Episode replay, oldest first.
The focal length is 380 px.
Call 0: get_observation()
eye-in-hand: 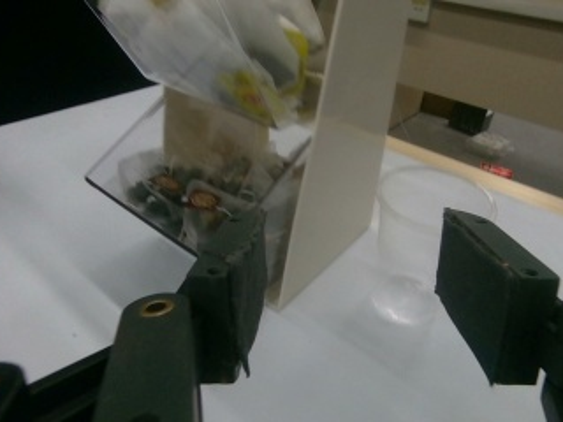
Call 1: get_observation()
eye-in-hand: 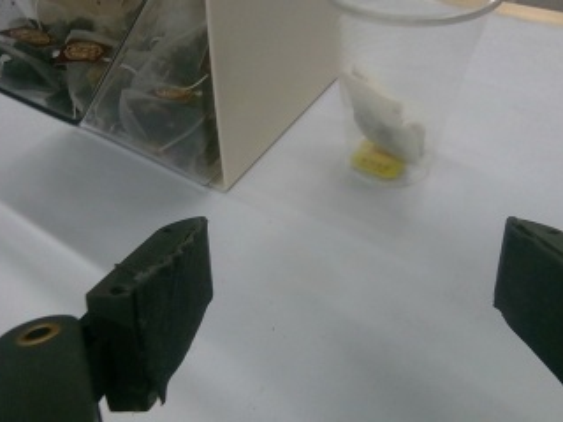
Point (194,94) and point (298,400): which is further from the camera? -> point (194,94)
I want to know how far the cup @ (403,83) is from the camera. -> 0.146 m
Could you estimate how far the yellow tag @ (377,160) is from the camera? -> 0.192 m
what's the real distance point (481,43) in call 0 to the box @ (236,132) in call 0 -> 1.369 m
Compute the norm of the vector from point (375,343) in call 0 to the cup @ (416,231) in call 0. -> 0.092 m
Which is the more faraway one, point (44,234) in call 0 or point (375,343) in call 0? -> point (44,234) in call 0
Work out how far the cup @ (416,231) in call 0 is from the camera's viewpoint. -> 0.200 m
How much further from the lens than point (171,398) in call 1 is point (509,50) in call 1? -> 0.115 m
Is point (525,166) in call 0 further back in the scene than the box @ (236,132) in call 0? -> yes
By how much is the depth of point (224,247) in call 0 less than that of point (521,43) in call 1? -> 0.193 m
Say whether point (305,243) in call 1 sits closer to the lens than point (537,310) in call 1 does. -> no
